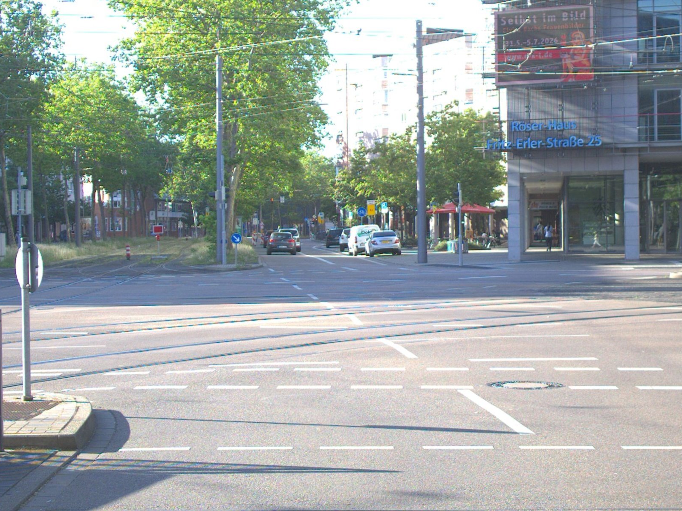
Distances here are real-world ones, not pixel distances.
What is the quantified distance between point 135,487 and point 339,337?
1251 cm

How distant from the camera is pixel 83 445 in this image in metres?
10.2

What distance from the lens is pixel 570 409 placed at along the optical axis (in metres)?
12.7

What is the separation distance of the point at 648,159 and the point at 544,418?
51986 mm

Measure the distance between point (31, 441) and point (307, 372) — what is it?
19.8 feet

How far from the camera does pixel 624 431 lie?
11.4 metres

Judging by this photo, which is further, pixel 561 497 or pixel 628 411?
pixel 628 411

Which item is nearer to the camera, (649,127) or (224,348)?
(224,348)

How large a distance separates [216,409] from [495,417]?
2.43 meters

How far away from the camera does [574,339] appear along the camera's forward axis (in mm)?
19890

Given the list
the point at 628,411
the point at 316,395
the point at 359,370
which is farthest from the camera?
the point at 359,370

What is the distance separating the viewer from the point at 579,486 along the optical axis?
8.77 metres

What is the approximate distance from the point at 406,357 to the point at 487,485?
8.75 m

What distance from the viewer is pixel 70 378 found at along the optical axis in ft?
52.1

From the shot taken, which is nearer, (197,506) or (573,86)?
(197,506)

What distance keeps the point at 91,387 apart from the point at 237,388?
1633mm

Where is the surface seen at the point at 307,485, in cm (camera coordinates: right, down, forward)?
(-20, 138, 884)

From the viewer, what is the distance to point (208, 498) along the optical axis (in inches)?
332

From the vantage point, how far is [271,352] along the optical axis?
1872 cm

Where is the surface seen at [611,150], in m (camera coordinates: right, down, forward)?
(11.66, -4.49, 62.82)

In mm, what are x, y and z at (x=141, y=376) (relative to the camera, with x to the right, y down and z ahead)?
(-2154, 1304, 15812)

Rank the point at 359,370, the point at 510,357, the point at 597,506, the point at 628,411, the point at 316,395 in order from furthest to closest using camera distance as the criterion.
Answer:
the point at 510,357
the point at 359,370
the point at 316,395
the point at 628,411
the point at 597,506

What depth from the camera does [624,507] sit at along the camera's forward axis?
26.8 feet
